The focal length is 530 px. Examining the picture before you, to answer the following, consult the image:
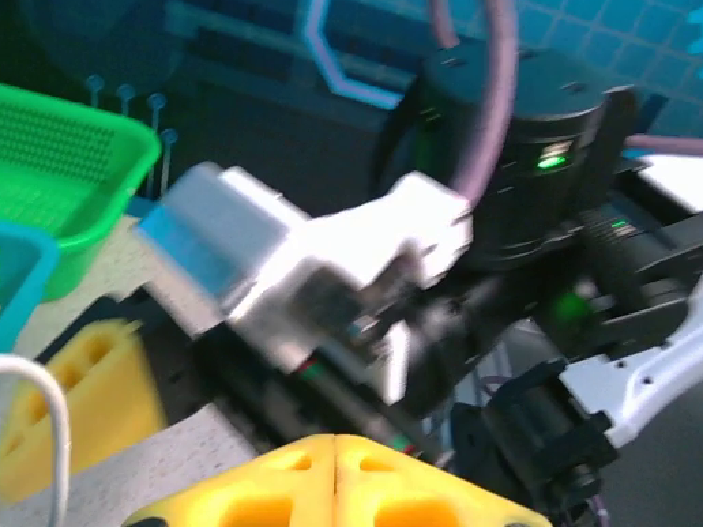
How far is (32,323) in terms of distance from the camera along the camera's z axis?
467 mm

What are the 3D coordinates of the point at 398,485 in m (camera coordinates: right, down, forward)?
(0.006, 0.030, 0.072)

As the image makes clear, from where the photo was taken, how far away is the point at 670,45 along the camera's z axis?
54.6 cm

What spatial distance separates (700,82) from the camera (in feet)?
1.855

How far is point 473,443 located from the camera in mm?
499

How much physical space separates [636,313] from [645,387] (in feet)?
0.597

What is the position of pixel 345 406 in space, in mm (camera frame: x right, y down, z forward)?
(-2, 41, 151)

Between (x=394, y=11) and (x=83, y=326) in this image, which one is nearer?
(x=83, y=326)

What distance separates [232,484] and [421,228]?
2.53 inches

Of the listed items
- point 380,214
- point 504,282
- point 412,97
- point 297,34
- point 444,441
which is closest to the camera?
point 380,214

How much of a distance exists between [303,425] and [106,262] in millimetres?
476

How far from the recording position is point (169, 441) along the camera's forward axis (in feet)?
1.376

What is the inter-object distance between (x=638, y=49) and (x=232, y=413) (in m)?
0.559

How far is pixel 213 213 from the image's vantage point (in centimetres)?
11.2

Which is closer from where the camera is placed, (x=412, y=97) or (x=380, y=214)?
(x=380, y=214)

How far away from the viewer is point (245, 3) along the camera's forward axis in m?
0.537

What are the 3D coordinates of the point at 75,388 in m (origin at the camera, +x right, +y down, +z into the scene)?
(-0.088, 0.040, 0.165)

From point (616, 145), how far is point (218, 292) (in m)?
0.145

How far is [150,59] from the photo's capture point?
22.67 inches

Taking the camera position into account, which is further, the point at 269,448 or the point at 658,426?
the point at 658,426

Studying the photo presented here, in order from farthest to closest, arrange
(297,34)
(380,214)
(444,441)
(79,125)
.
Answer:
(79,125) → (297,34) → (444,441) → (380,214)

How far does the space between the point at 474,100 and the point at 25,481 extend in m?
0.179

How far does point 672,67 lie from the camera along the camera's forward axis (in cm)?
55.8
